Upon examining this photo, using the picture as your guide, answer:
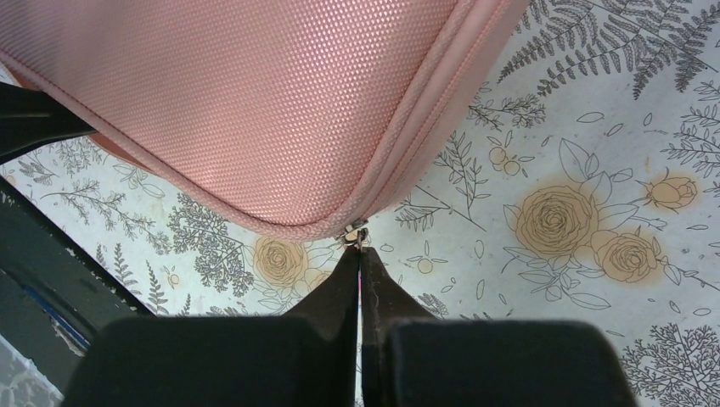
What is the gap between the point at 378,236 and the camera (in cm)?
22.9

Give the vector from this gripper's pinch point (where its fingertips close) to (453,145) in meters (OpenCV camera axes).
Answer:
(0.052, -0.054, 0.061)

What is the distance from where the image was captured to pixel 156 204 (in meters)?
0.27

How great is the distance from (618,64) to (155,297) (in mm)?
337

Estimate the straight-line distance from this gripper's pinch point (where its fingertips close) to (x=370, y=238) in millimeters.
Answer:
81

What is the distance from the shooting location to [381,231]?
0.23m

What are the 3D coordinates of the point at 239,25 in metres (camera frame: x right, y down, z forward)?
(-0.042, -0.062, 0.124)

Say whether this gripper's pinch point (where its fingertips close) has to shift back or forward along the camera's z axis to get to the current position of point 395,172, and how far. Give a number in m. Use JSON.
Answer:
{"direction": "back", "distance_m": 0.027}

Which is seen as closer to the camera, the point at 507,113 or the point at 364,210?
the point at 364,210

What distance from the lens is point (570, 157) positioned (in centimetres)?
19.6

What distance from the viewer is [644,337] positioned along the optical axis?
7.80 inches

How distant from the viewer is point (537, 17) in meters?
0.19

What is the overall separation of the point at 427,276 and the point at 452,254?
2.1 cm

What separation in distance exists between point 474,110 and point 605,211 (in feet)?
0.29

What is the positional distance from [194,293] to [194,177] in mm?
168

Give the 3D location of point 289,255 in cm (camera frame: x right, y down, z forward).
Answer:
(-5.0, 3.2, 24.7)

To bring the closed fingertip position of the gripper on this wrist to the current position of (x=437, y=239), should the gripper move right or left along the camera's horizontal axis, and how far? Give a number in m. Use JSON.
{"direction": "right", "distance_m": 0.045}

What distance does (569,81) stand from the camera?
0.19 meters

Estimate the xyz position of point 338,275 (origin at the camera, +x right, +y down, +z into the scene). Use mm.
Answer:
(-7, 20, 108)

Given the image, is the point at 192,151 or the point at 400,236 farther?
the point at 400,236

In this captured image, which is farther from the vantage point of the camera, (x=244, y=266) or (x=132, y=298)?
(x=132, y=298)

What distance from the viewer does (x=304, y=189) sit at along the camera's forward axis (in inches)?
4.91

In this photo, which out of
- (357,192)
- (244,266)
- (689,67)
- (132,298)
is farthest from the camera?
(132,298)

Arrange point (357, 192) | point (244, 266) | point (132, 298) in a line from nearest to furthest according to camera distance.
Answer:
1. point (357, 192)
2. point (244, 266)
3. point (132, 298)

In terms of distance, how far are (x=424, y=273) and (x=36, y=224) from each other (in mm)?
321

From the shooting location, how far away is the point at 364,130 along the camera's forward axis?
118 millimetres
